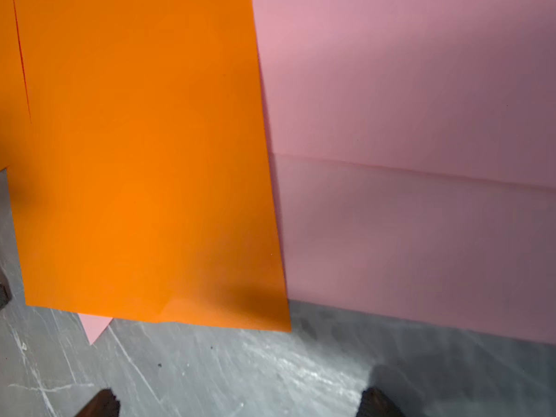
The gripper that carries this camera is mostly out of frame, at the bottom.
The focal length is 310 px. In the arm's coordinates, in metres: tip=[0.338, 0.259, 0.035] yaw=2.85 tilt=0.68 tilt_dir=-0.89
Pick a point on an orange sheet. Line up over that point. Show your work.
Orange sheet: pixel (141, 194)
Where the gripper would land: (279, 368)
Offset right in the picture ≈ -0.073 m
Offset up in the picture ≈ 0.059 m
Picture right, in the arm's axes = (cos(yaw), sin(yaw)) = (cos(2.85), sin(2.85)) = (-0.958, 0.287)
Picture up, in the arm's axes = (-sin(yaw), cos(yaw)) = (-0.287, -0.958)
Move = offset right × picture right + offset up × picture up = -0.073 × (-0.958, 0.287) + 0.059 × (-0.287, -0.958) = (0.053, -0.077) m
New position = tip + move = (0.338, 0.259) + (0.053, -0.077) = (0.391, 0.182) m
Length of the move = √(0.053² + (-0.077)²) = 0.093 m
Lined up already (within 0.02 m)? 0.093 ≥ 0.02, so no
